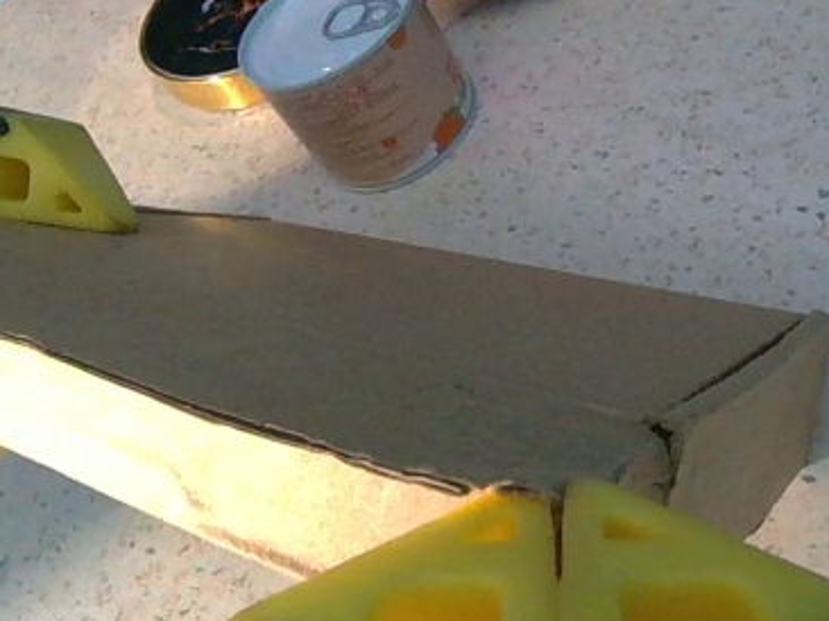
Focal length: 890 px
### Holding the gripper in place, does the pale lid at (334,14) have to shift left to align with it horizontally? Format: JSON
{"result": false}

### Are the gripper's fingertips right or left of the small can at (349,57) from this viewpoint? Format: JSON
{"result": "right"}

